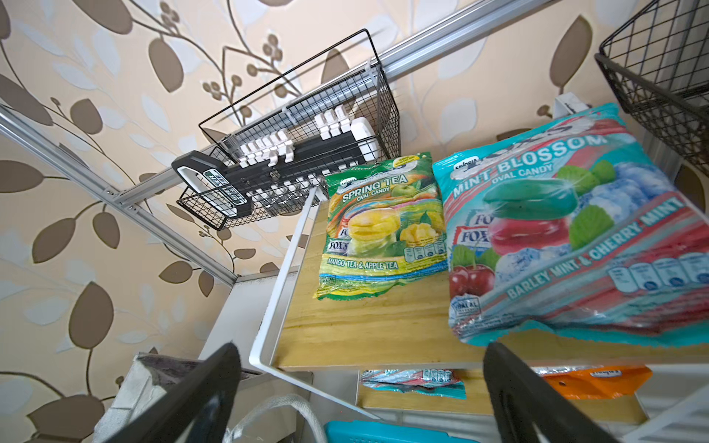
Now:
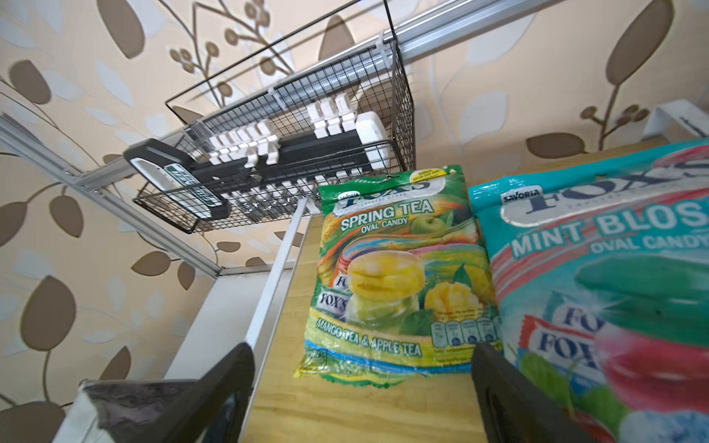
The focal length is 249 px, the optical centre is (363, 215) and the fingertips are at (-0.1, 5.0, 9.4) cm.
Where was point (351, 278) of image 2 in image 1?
[350, 229]
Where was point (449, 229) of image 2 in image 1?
[418, 191]
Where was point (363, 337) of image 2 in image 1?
[359, 263]
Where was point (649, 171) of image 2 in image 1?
[533, 136]
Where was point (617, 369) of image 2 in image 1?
[496, 238]
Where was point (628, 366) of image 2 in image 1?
[501, 235]
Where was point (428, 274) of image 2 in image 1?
[403, 220]
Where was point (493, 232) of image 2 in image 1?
[445, 187]
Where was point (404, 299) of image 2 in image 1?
[386, 236]
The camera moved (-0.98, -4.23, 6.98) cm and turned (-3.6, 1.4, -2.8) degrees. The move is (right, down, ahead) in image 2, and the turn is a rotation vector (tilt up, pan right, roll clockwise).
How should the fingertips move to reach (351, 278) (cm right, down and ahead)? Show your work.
Same point in image 1: (350, 229)
Lens distortion: small
Without the rotation = (350, 229) rotated by (3.6, -1.4, 2.8) degrees = (344, 213)
Parallax in y = 213 - 278 = -65 px
Pixels from centre = 213 - 215 = -2 px
Depth = (focal length * move down - pixels from centre * move ahead) / parallax = (249 * (-4.23) - (-2) * 6.98) / (-65) = (-1053.27 - (-13.96)) / (-65) = -1039.31 / (-65) = 16.0 cm
Right of the camera ≈ -0.8 cm
Down from the camera ≈ 3.8 cm
From the fingertips = (right, down, depth) - fingertips = (-0.8, 3.8, 16.0) - (-0.1, 5.0, 9.4) = (-0.7, -1.2, 6.6) cm
Between the fingers? no
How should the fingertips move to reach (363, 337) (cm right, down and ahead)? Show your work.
Same point in image 1: (359, 263)
Lens distortion: small
Without the rotation = (359, 263) rotated by (3.6, -1.4, 2.8) degrees = (351, 247)
Parallax in y = 247 - 337 = -90 px
Pixels from centre = 247 - 215 = 32 px
Depth = (focal length * move down - pixels from centre * move ahead) / parallax = (249 * (-4.23) - 32 * 6.98) / (-90) = (-1053.27 - 223.36) / (-90) = -1276.63 / (-90) = 14.2 cm
Right of the camera ≈ 0.0 cm
Down from the camera ≈ 6.5 cm
From the fingertips = (right, down, depth) - fingertips = (0.0, 6.5, 14.2) - (-0.1, 5.0, 9.4) = (0.1, 1.5, 4.8) cm
Between the fingers? no
